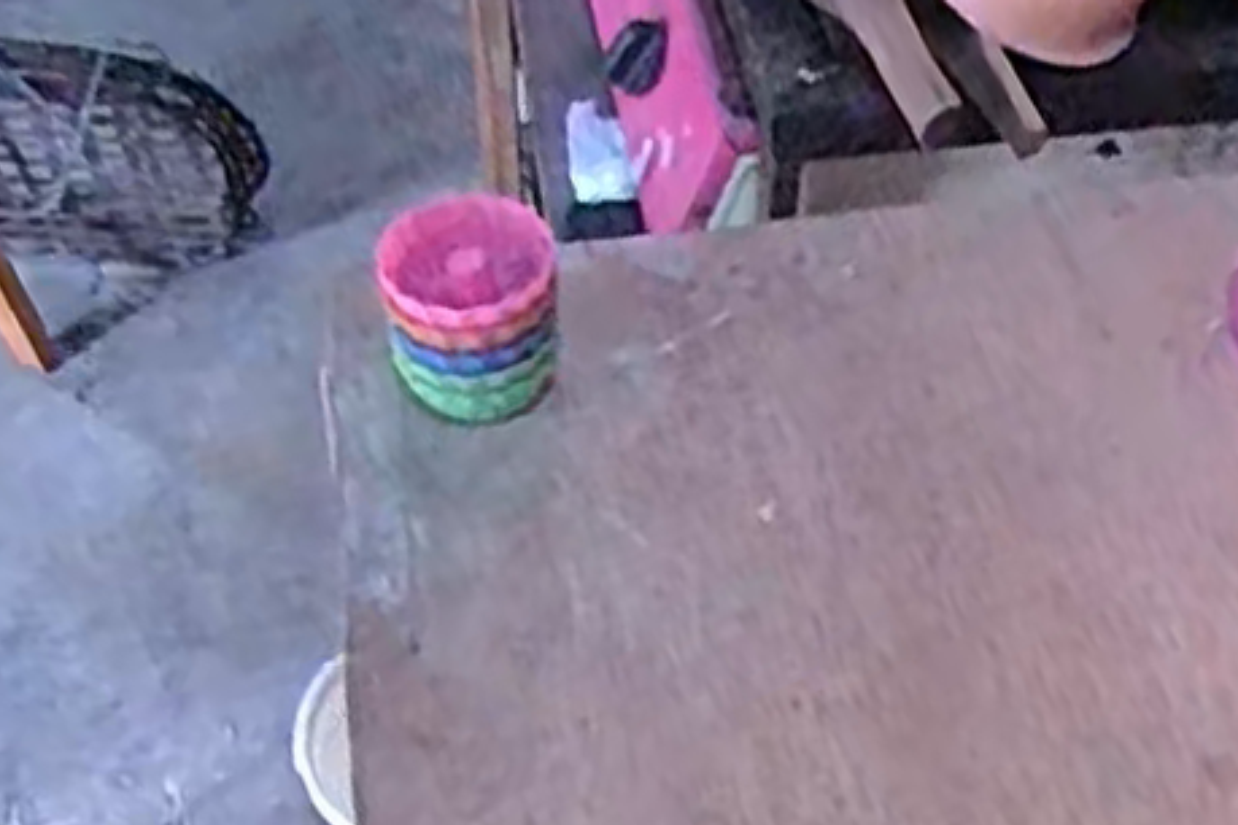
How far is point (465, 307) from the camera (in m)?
0.587
